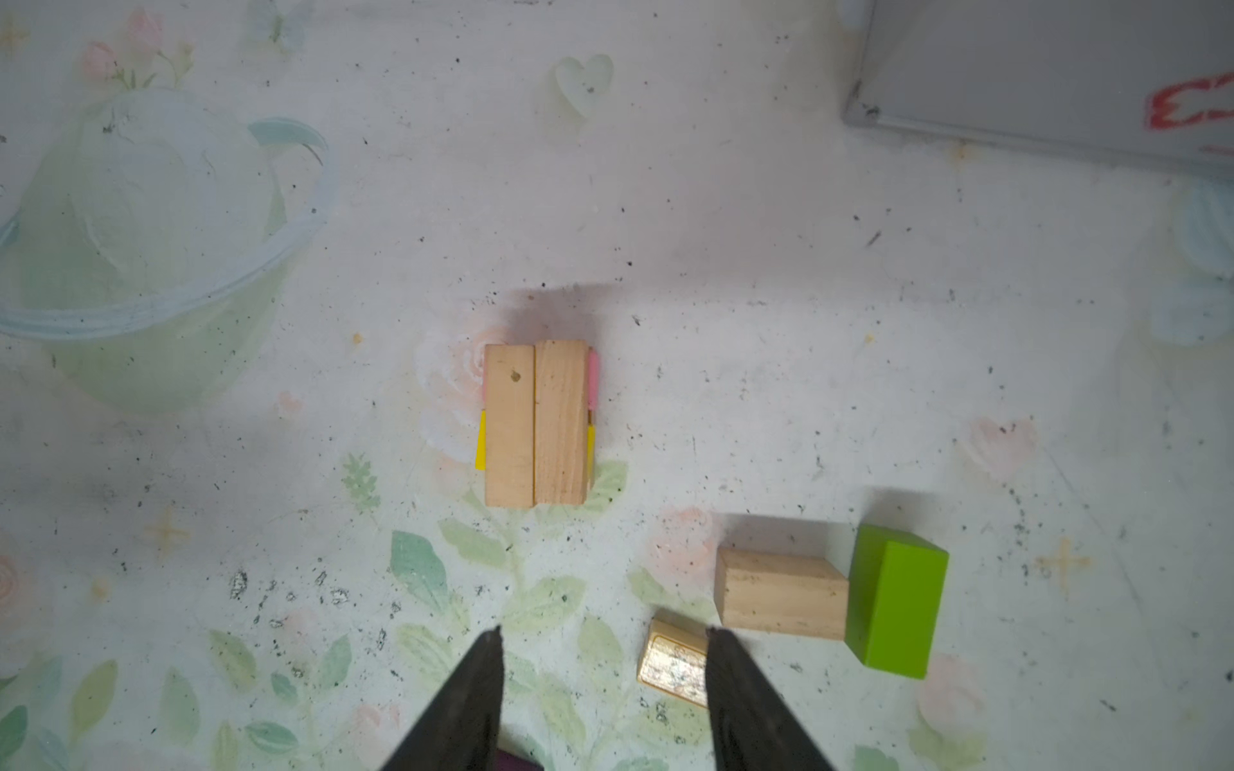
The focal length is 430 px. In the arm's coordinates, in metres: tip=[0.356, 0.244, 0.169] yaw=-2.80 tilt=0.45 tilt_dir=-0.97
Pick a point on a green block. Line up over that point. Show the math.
Green block: pixel (897, 574)
Going straight down, the gripper lands at: (633, 492)
Error right in the picture: about 0.131 m
Error up in the picture: about -0.029 m
Picture right, in the arm's axes = (cos(yaw), sin(yaw)) = (cos(-2.80), sin(-2.80)) = (-0.942, -0.335)
Picture up, in the arm's axes = (-sin(yaw), cos(yaw)) = (0.335, -0.942)
Move = error right * picture right + error up * picture up = 0.131 * (-0.942, -0.335) + (-0.029) * (0.335, -0.942) = (-0.133, -0.017) m
New position = tip + move = (0.356, 0.244) + (-0.133, -0.017) = (0.223, 0.227) m
Distance to move = sqrt((-0.133)^2 + (-0.017)^2) = 0.134 m
Already lined up (within 0.02 m)? 0.134 >= 0.02, so no
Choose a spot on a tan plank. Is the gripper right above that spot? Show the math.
Tan plank: pixel (508, 360)
Going straight down, the gripper lands at: (633, 492)
Error right in the picture: about -0.058 m
Error up in the picture: about 0.069 m
Picture right, in the arm's axes = (cos(yaw), sin(yaw)) = (cos(-2.80), sin(-2.80)) = (-0.942, -0.335)
Picture up, in the arm's axes = (-sin(yaw), cos(yaw)) = (0.335, -0.942)
Move = error right * picture right + error up * picture up = -0.058 * (-0.942, -0.335) + 0.069 * (0.335, -0.942) = (0.078, -0.046) m
New position = tip + move = (0.356, 0.244) + (0.078, -0.046) = (0.434, 0.198) m
Distance to move = sqrt(0.078^2 + (-0.046)^2) = 0.091 m
Lined up (within 0.02 m)? 0.091 >= 0.02, so no
